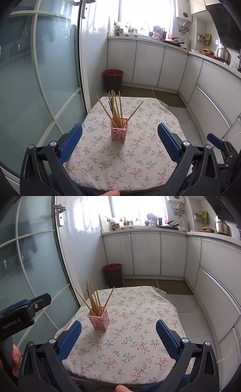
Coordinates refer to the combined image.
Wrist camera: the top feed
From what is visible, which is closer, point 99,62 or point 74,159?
point 74,159

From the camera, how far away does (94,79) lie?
0.98 m

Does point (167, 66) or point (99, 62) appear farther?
point (167, 66)

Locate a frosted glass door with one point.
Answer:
[37, 90]

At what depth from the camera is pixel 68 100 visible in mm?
384

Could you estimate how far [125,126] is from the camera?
1.366 feet

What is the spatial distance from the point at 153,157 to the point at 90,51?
91.0cm

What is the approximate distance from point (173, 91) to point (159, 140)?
1228 mm

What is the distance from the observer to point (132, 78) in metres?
1.40

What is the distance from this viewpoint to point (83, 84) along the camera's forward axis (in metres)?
0.50

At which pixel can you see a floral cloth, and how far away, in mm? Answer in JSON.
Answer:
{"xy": [120, 158], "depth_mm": 354}

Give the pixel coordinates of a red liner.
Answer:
(113, 72)

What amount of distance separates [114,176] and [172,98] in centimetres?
135.9

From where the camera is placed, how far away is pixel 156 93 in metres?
1.38

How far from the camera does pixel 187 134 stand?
73.7 centimetres

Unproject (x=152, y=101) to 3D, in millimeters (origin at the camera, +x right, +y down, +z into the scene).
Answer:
(255, 20, 722)

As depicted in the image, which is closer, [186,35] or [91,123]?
[91,123]

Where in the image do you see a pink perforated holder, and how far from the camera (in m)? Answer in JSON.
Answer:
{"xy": [119, 131], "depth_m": 0.394}

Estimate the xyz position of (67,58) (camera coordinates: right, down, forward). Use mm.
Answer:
(-231, -176, 330)

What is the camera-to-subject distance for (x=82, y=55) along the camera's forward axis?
428 mm

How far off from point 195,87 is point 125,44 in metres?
1.09
